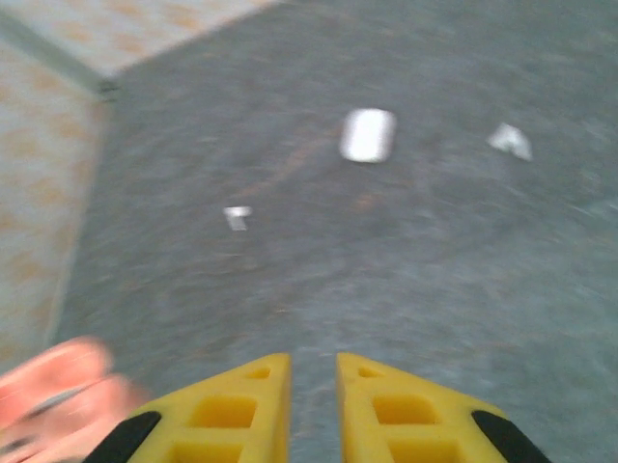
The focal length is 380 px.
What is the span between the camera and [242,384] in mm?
73

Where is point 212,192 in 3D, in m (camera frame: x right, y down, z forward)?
(-0.138, -0.050, 0.520)

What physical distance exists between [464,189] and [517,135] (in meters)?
0.065

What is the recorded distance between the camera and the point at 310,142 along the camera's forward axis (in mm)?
460

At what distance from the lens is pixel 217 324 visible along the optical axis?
17.79 inches

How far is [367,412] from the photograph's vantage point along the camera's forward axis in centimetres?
6.4

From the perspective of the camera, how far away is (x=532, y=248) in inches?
12.27

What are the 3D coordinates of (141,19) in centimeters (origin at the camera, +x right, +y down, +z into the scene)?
(-29.4, -35.8, 64.1)

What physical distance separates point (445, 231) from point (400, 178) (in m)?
0.073

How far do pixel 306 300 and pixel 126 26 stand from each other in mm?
596

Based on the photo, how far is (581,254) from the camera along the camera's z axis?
294mm

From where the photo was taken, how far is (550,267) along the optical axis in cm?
30.1

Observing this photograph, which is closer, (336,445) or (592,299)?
(592,299)

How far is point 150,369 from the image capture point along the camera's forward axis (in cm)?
48.6

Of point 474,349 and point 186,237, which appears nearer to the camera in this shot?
point 474,349

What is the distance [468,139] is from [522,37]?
11.5cm

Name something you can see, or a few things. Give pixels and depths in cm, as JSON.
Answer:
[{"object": "tabletop", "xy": [435, 289], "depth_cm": 34.1}]

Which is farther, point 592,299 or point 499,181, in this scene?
point 499,181
